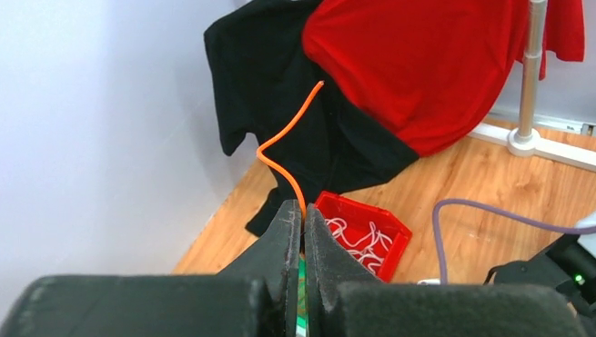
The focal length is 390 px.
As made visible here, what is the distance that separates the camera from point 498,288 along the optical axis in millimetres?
35

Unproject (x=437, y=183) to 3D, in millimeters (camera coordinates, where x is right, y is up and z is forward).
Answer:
(283, -30, 792)

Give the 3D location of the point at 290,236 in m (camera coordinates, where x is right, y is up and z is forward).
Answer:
(-0.002, -0.018, 0.107)

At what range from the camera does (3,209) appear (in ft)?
1.827

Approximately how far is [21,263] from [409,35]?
2.376 ft

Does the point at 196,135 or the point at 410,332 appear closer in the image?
the point at 410,332

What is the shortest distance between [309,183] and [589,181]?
20.32 inches

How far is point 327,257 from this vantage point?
9.2 centimetres

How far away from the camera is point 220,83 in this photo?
65.0 cm

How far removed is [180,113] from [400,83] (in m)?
0.440

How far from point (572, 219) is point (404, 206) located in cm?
28.8

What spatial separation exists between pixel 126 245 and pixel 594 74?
953mm

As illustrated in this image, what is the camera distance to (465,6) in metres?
0.631

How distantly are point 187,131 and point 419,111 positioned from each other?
0.488 m

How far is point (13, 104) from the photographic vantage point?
1.760ft

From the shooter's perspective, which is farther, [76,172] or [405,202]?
[405,202]

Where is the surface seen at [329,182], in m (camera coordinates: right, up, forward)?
(0.068, -0.029, 0.842)

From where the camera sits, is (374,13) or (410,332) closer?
(410,332)

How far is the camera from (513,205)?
0.715m

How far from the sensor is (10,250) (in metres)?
0.579

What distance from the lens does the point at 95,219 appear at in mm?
676

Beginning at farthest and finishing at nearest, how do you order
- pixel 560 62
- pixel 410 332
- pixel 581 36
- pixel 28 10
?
pixel 560 62 > pixel 581 36 > pixel 28 10 > pixel 410 332

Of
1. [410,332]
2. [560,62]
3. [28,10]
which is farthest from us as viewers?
[560,62]
